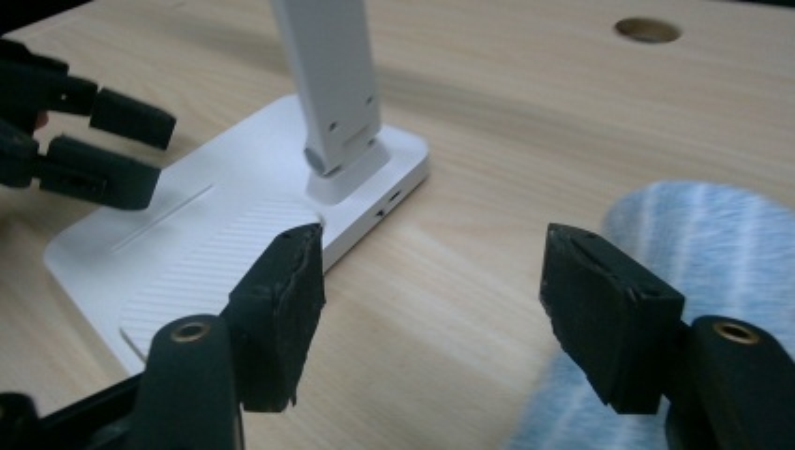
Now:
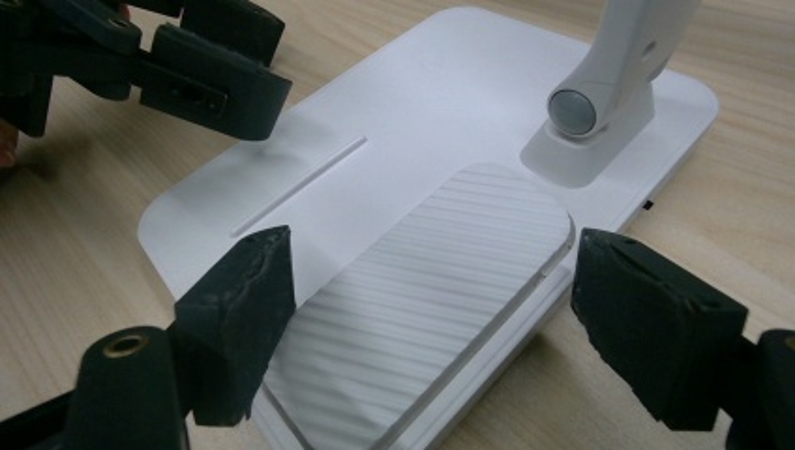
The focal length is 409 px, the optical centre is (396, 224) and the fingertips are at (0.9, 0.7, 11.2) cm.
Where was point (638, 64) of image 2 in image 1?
[330, 135]
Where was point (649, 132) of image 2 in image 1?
[384, 169]
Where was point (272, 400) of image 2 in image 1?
[126, 339]
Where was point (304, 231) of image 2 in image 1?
[152, 252]
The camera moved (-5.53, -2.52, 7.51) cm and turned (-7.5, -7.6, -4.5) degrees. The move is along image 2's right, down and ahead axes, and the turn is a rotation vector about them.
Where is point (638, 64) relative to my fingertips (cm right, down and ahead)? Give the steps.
Match in image 1: (330, 135)
Lens distortion: small
With the camera's turn undone = (330, 135) rotated by (7.5, 7.6, 4.5) degrees = (393, 75)
Parallax in x = 393 - 638 = -245 px
Pixels from centre = 393 - 396 = -3 px
Depth = (focal length * move right - pixels from centre * move ahead) / parallax = (409 * (-5.53) - (-3) * 7.51) / (-245) = (-2261.77 - (-22.53)) / (-245) = -2239.24 / (-245) = 9.1 cm
Right of the camera = (x - centre x) * depth / focal length = (638 - 396) * 9.1 / 409 = 5.4 cm
Down from the camera = (y - centre y) * depth / focal length = (64 - 224) * 9.1 / 409 = -3.6 cm
Offset = (right, down, depth) - fingertips = (5.4, -3.6, 9.1) - (0.9, 0.7, 11.2) = (4.5, -4.3, -2.1) cm
If I closed now, would that point be between the fingertips? no
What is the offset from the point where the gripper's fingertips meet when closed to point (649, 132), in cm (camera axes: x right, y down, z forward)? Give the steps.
Match in image 1: (384, 169)
Lens distortion: small
With the camera's turn undone = (384, 169) rotated by (7.5, 7.6, 4.5) degrees = (446, 114)
Parallax in x = 446 - 649 = -203 px
Pixels from centre = 446 - 396 = 50 px
Depth = (focal length * move right - pixels from centre * move ahead) / parallax = (409 * (-5.53) - 50 * 7.51) / (-203) = (-2261.77 - 375.5) / (-203) = -2637.27 / (-203) = 13.0 cm
Right of the camera = (x - centre x) * depth / focal length = (649 - 396) * 13.0 / 409 = 8.0 cm
Down from the camera = (y - centre y) * depth / focal length = (132 - 224) * 13.0 / 409 = -2.9 cm
Offset = (right, down, depth) - fingertips = (8.0, -2.9, 13.0) - (0.9, 0.7, 11.2) = (7.1, -3.6, 1.8) cm
If I closed now, would that point be between the fingertips? no
